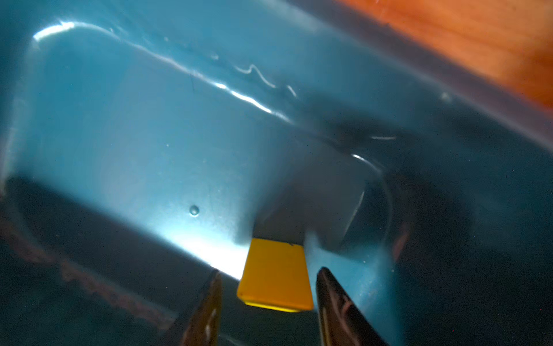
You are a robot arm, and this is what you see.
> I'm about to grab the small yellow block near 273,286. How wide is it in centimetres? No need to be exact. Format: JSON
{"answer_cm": 3}
